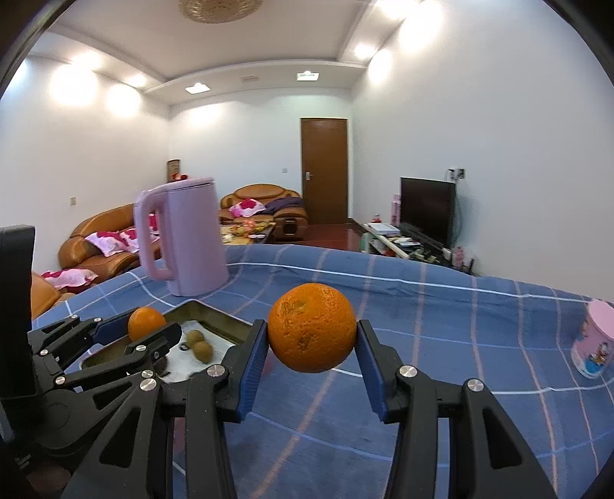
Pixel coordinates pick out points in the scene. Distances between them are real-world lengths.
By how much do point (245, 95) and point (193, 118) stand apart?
1.10 meters

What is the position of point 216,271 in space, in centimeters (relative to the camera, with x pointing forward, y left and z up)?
(44.0, 18.3, -1.4)

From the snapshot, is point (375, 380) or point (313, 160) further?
point (313, 160)

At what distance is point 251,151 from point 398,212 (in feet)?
9.82

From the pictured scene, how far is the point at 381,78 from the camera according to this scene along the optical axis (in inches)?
87.61

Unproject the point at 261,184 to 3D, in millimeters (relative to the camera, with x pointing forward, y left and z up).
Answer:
(3913, 845, 1397)

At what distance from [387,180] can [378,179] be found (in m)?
0.30

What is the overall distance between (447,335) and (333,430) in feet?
0.69

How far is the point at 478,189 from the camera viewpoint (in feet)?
3.79

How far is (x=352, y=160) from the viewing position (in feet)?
13.40

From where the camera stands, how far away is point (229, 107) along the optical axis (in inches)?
139.30

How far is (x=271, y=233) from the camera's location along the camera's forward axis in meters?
2.32

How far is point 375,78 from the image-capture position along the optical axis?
94.71 inches

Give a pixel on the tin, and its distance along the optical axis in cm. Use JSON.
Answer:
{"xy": [215, 313], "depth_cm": 29.0}

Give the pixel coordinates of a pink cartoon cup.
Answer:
[592,339]

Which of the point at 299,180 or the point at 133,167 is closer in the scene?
the point at 133,167

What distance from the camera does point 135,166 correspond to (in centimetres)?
272.1

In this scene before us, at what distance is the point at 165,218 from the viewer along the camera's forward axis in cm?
35.2

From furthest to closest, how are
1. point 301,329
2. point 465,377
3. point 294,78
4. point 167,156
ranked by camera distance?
point 167,156
point 294,78
point 465,377
point 301,329
